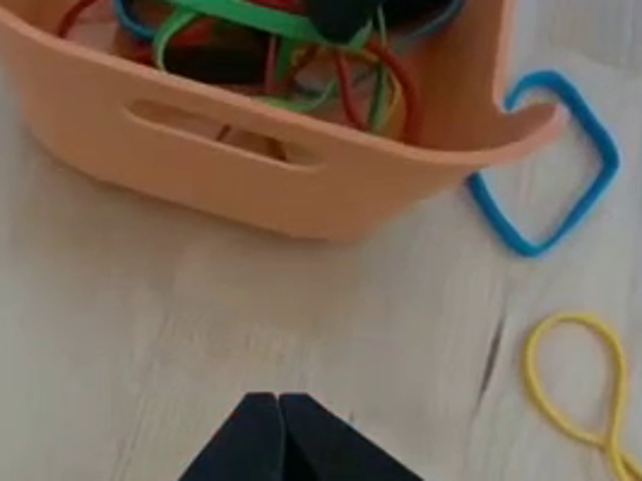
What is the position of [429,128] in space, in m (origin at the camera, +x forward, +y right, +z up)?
(0.245, 0.031, 0.033)

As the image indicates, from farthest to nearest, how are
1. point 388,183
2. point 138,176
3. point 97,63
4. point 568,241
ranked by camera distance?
1. point 568,241
2. point 138,176
3. point 388,183
4. point 97,63

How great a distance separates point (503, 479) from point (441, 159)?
110 mm

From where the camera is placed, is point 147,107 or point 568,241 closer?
point 147,107

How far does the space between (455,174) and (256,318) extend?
0.079 meters

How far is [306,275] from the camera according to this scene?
9.30 inches

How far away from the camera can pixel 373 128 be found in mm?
253

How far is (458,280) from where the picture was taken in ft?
0.824

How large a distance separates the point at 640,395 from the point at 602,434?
0.063 ft

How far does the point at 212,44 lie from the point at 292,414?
0.525 ft

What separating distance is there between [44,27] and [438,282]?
14.4cm

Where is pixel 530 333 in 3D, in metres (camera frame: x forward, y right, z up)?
(0.252, 0.062, -0.029)

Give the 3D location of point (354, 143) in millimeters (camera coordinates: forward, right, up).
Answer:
(165, 6, 20)

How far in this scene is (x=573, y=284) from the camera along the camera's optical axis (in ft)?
0.864

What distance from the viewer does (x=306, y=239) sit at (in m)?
0.241

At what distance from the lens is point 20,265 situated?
21.0cm

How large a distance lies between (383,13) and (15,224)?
13.3 cm

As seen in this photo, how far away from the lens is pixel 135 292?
218mm

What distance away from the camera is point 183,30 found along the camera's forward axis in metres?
0.228

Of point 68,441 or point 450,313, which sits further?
point 450,313

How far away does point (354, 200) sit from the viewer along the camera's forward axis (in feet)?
0.643

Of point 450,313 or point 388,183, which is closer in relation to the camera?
point 388,183

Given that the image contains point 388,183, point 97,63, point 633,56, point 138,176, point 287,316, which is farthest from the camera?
point 633,56
